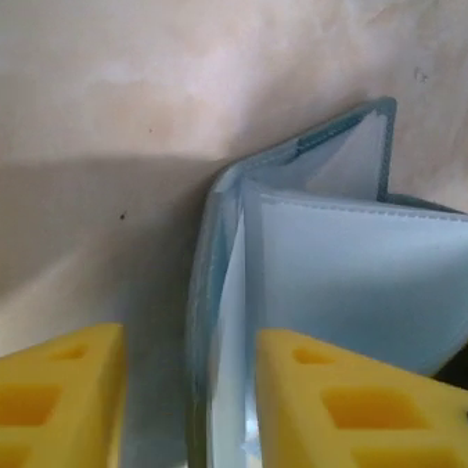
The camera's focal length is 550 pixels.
**From the wrist camera view, how far is the card holder seen at column 362, row 261 from the fingertips?**
~6 cm

